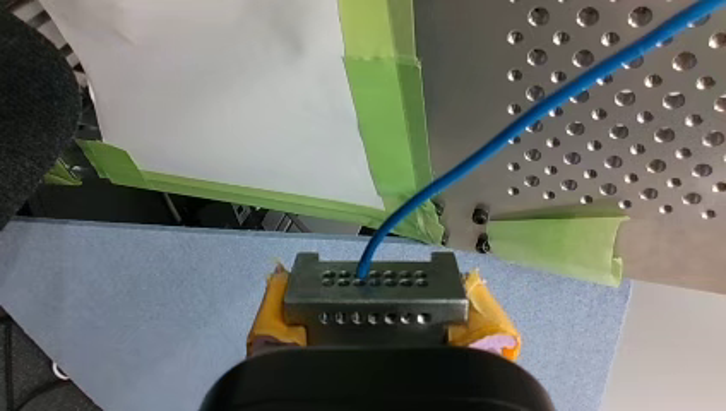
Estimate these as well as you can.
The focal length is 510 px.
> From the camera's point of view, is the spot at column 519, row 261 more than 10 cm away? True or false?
True.
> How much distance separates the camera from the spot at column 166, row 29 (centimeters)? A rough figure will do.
About 33 cm.
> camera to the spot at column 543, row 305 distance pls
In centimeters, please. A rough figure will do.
About 40 cm.
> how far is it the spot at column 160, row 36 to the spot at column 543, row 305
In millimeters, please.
About 339 mm.
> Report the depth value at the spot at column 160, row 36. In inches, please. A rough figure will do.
About 13 in.
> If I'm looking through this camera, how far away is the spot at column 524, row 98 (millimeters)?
About 263 mm.
